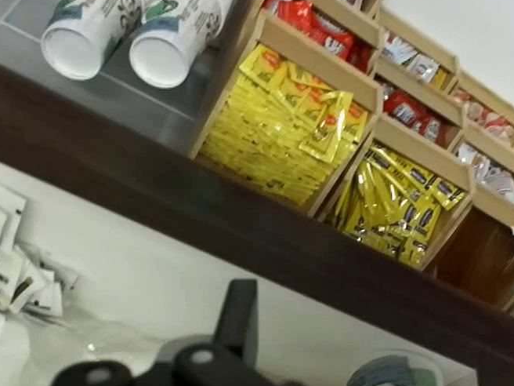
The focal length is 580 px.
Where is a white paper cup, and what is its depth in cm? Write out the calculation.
Position in the image: (183, 19)
Edges: (144, 21), (206, 43)
Size in pixels = √((206 - 144)² + (43 - 21)²) = 66 px
True size ≈ 6.6 cm
Distance = focal length × true size / size in pixels = 580 × 6.6 / 66 = 58.0 cm
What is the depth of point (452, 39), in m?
0.883
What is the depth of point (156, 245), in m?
0.296
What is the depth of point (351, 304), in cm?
33.5
